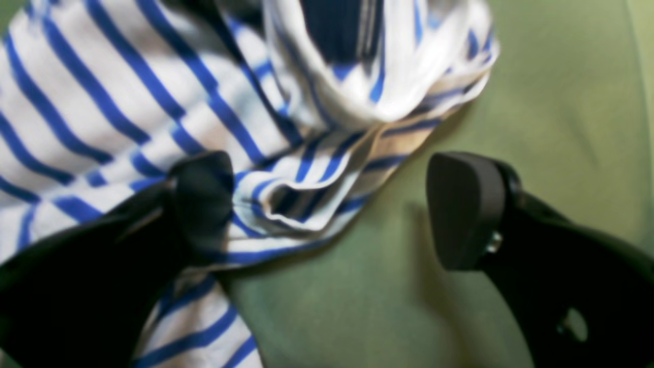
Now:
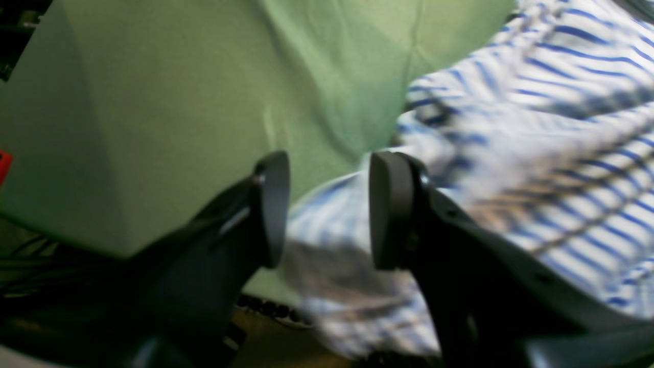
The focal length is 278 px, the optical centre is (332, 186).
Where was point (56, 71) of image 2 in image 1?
out of view
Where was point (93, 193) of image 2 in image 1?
out of view
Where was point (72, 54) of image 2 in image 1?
out of view
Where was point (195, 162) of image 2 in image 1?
out of view
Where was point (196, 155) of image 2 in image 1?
out of view
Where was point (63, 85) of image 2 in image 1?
out of view
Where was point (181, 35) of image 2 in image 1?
out of view
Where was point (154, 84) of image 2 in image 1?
out of view
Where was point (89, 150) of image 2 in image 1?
out of view
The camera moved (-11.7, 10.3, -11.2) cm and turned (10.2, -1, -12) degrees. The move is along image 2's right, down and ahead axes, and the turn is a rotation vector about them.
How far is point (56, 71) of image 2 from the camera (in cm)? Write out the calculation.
Match in image 1: out of view, so can't triangulate
Depth by eye: about 23.6 cm
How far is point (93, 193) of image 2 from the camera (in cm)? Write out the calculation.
Match in image 1: out of view, so can't triangulate
Depth by eye: about 21.8 cm
